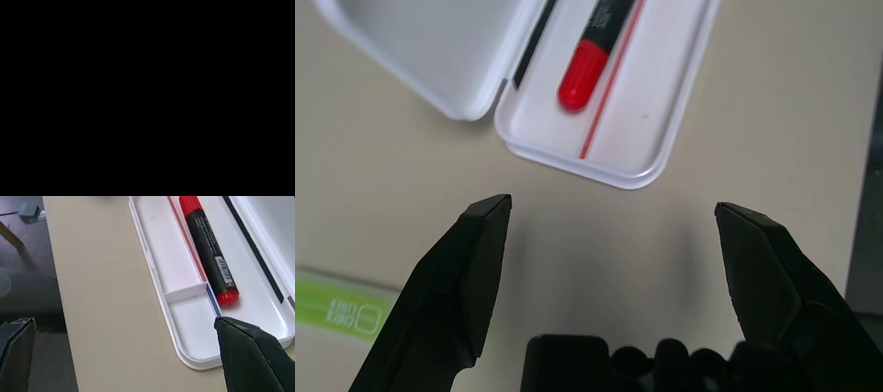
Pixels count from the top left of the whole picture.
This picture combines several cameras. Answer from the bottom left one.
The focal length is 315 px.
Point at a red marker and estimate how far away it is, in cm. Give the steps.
Position in the image: (210, 247)
Endpoints: (198, 253), (217, 245)
Apparent size = √((217 - 198)² + (253 - 245)²) = 21 px
True size ≈ 1.7 cm
Distance from the camera = focal length × true size / apparent size = 315 × 1.7 / 21 = 25.5 cm
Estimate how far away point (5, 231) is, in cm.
126.7
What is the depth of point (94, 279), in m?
0.296
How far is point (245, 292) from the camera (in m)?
0.248
